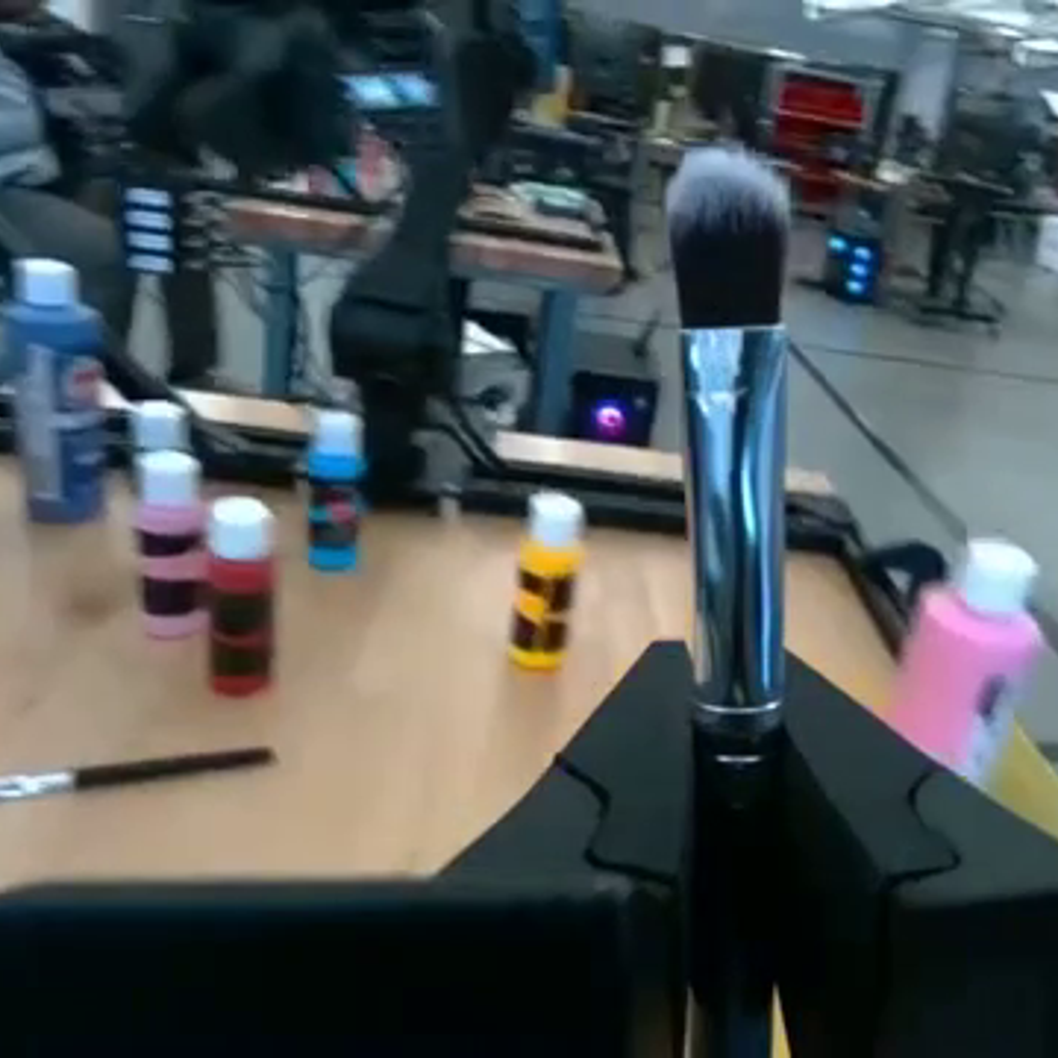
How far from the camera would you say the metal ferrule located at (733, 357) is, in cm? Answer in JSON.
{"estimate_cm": 8.0}
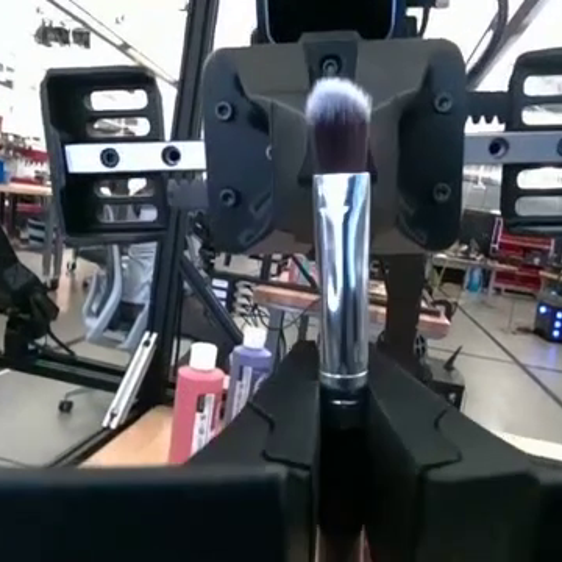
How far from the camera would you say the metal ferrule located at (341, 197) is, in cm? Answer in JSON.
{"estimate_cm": 8.3}
